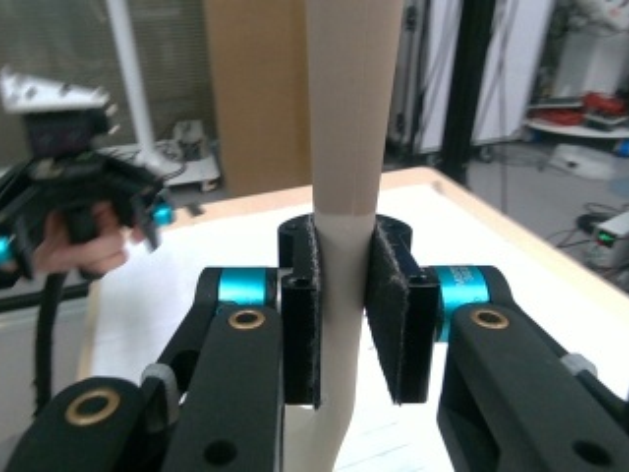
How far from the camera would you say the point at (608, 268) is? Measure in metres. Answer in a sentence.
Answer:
Relative to the camera, the point at (608, 268) sits at a depth of 1.57 m.
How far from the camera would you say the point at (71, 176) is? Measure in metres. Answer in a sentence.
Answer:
Relative to the camera, the point at (71, 176) sits at a depth of 0.30 m.
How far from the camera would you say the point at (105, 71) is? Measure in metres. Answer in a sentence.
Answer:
Relative to the camera, the point at (105, 71) sits at a depth of 2.07 m.
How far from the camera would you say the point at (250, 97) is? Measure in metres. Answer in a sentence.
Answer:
Relative to the camera, the point at (250, 97) sits at a depth of 1.83 m.
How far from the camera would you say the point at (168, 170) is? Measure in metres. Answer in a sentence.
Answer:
Relative to the camera, the point at (168, 170) sits at a depth of 2.02 m.
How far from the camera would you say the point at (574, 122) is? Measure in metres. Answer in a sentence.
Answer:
Relative to the camera, the point at (574, 122) sits at a depth of 2.59 m.
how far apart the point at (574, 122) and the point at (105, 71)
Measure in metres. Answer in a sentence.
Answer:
The distance of the point at (574, 122) from the point at (105, 71) is about 2.64 m.
